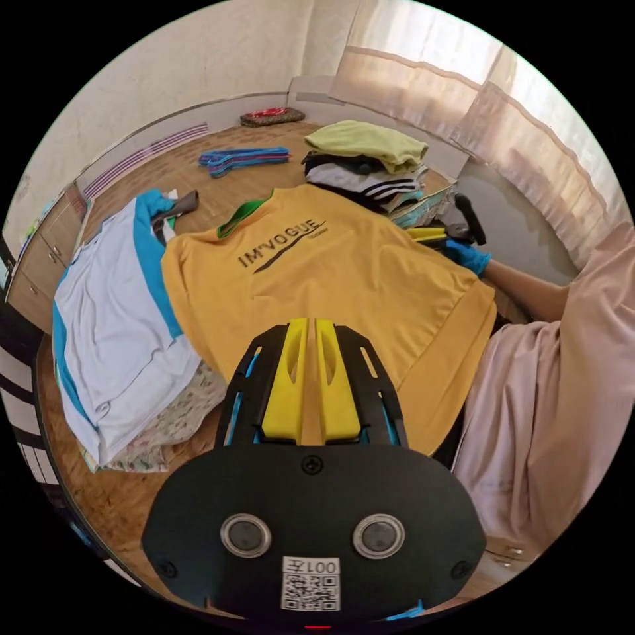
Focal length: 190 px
Q: At which pixel can you see the yellow long sleeve, and how far away, in meters?
A: <344, 290>, 0.306 metres
Q: Would you say the surface at <449, 382> lies more than 0.5 metres from where the camera is?
A: No.
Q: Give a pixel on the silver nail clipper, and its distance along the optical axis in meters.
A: This image doesn't seem to have a silver nail clipper in it.
